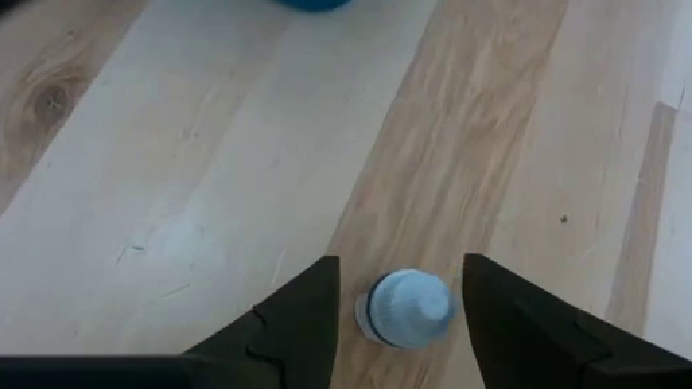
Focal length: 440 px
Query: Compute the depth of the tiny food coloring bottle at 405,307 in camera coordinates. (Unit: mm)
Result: Close to 109 millimetres.
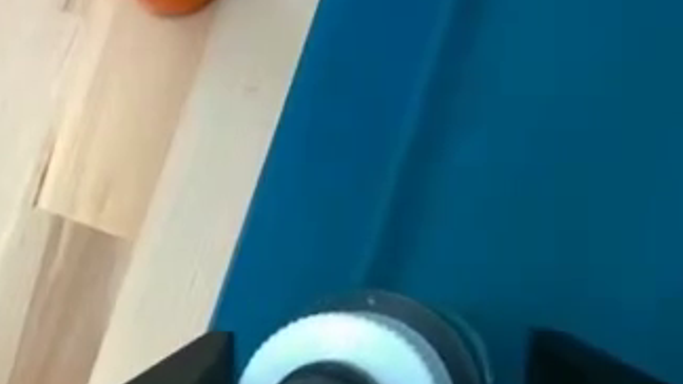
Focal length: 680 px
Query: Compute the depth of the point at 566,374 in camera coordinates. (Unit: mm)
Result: Close to 89 millimetres.
